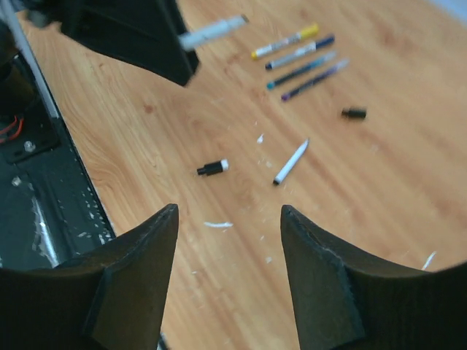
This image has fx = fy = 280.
lateral move to align with the white pen seen at [290, 163] = Right: 3 inches.
forward end effector travel left to the white pen seen at [290, 163] = 7 inches.
